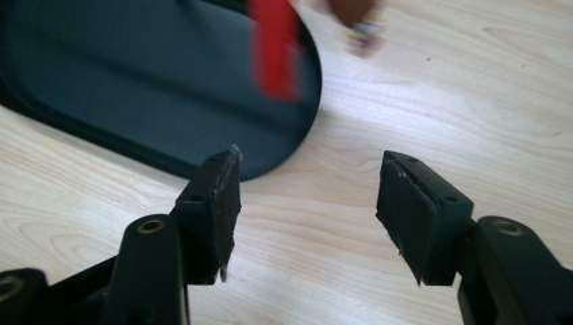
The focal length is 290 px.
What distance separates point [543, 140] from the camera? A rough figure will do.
23 cm

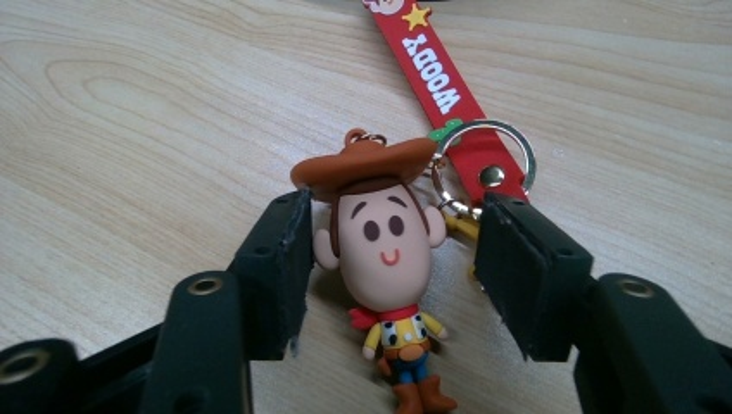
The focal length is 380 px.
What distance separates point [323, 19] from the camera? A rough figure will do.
16 cm

